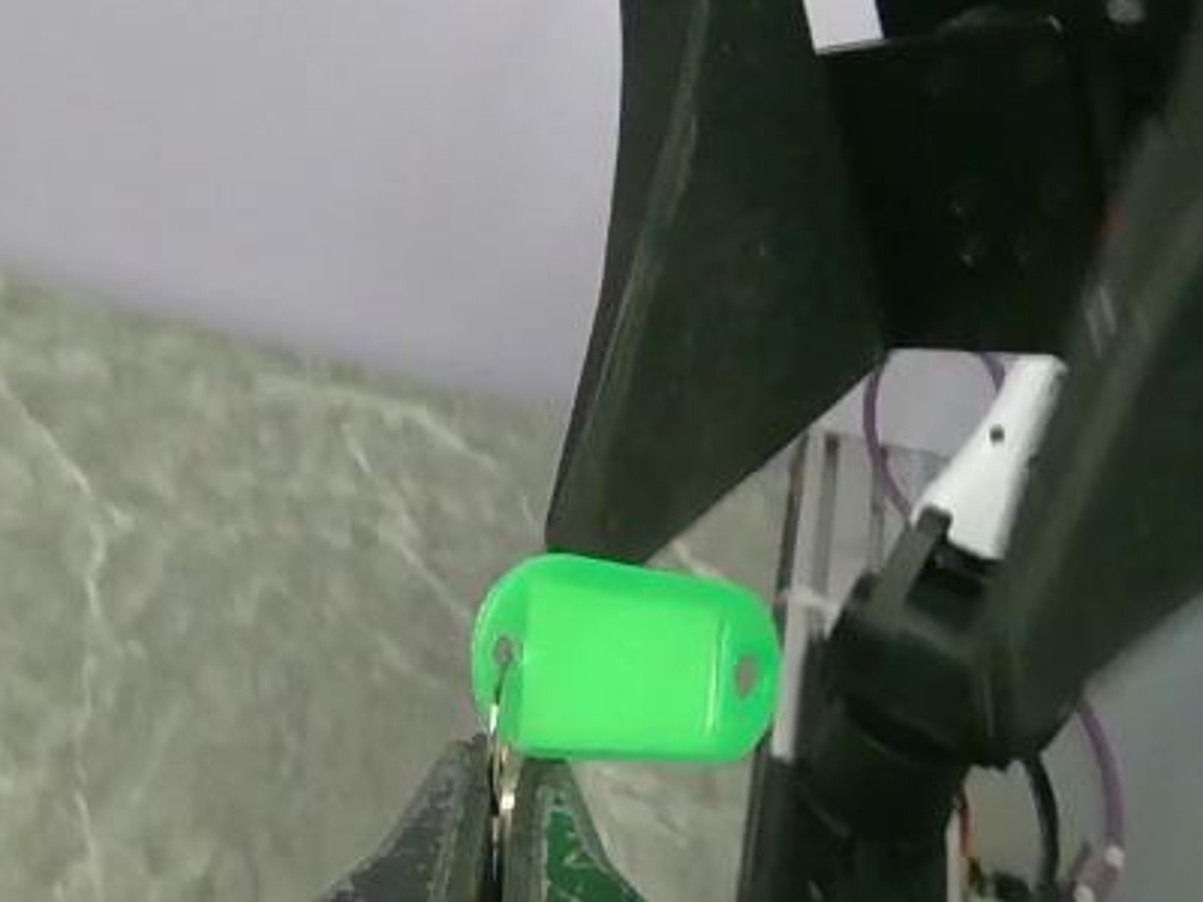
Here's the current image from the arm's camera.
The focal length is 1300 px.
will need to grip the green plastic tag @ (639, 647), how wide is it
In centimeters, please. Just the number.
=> 2.1
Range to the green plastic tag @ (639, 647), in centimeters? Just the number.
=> 14.5
